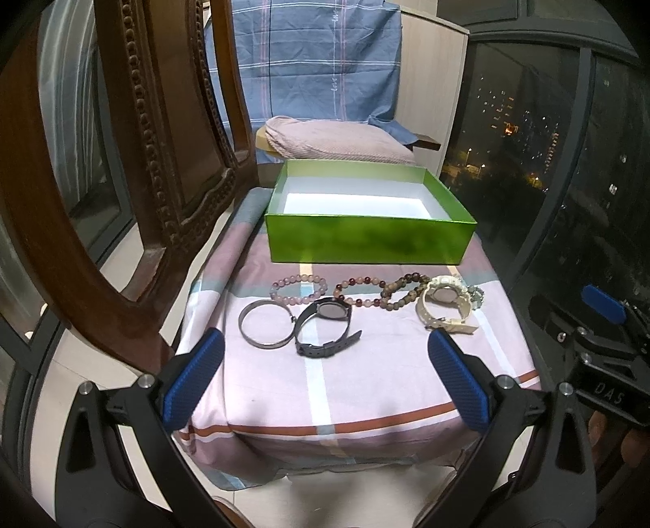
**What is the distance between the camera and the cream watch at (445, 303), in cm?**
Roughly 27.9 centimetres.

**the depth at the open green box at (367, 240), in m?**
It's 0.304 metres away.

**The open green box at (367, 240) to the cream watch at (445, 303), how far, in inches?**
4.9 inches

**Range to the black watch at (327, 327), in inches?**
The black watch at (327, 327) sits about 9.9 inches away.

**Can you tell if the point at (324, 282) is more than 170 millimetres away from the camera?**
yes

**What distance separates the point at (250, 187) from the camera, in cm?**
Approximately 41.6 centimetres.

